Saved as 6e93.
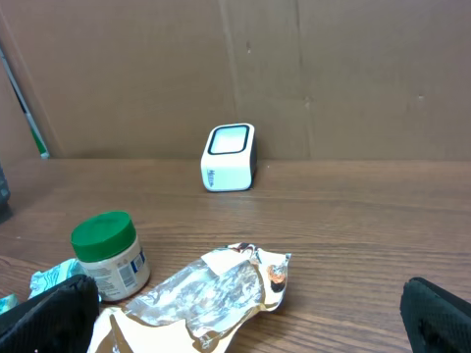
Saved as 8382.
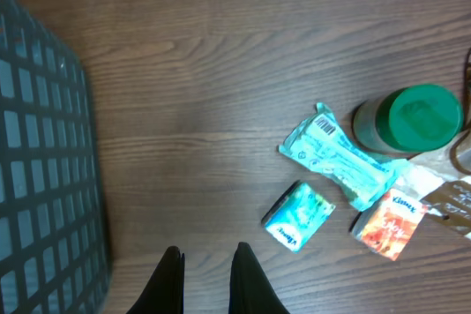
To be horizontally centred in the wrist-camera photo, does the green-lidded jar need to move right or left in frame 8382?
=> left
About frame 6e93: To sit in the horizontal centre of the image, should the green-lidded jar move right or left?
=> right
